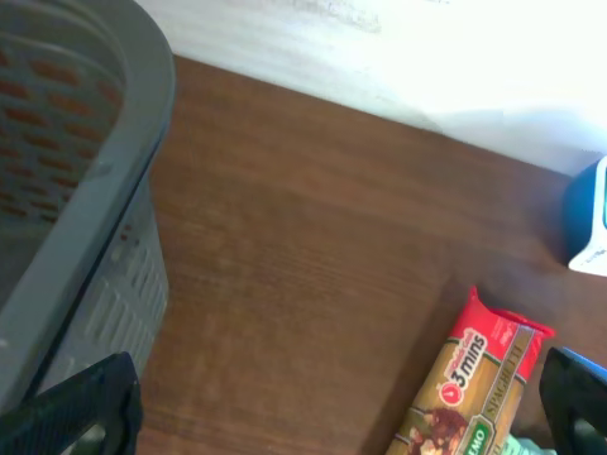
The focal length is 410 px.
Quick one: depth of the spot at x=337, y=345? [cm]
approximately 41.2 centimetres
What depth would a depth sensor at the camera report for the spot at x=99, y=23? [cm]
approximately 19.5 centimetres
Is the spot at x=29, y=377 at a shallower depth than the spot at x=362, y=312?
yes
